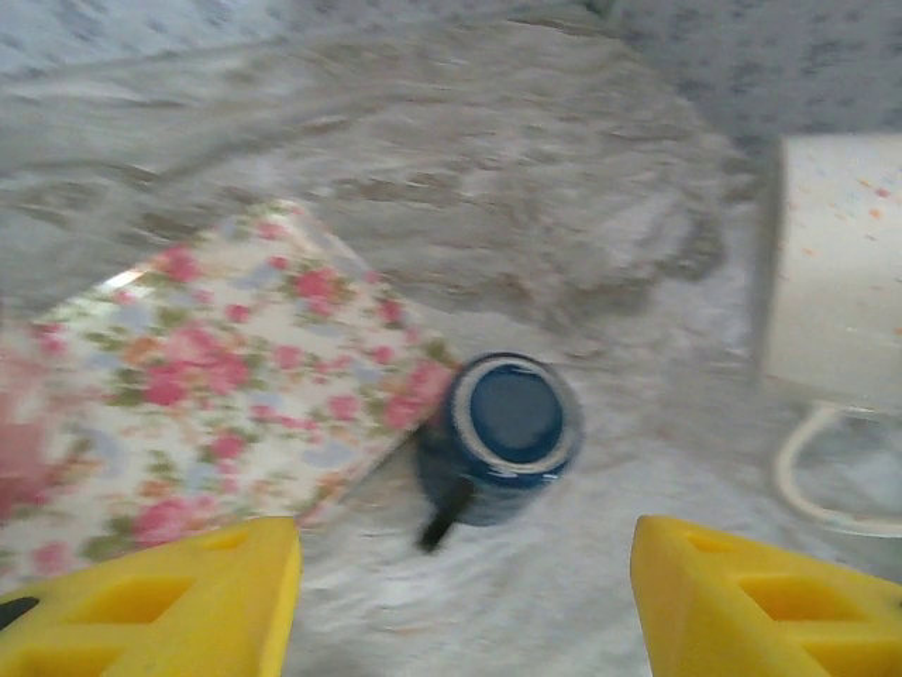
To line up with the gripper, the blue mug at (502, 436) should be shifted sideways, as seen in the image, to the left.
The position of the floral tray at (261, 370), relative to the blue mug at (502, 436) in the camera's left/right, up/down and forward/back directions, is 157 millimetres to the left, 32 millimetres up and 73 millimetres forward.
